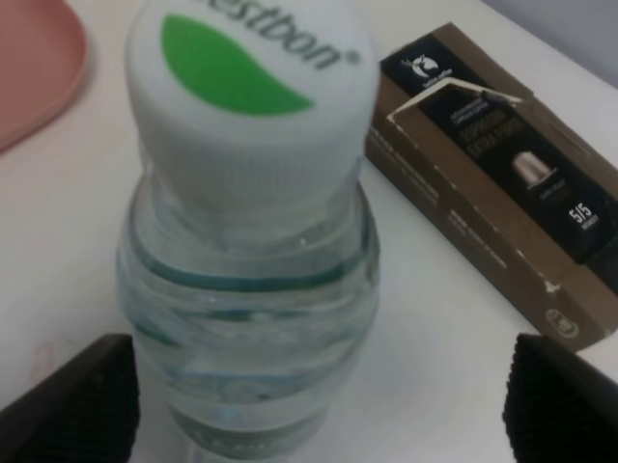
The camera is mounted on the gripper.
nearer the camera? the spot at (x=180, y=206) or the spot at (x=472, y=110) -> The spot at (x=180, y=206) is closer to the camera.
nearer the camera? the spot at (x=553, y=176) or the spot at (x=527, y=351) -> The spot at (x=527, y=351) is closer to the camera.
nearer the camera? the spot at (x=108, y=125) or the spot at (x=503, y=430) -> The spot at (x=503, y=430) is closer to the camera.
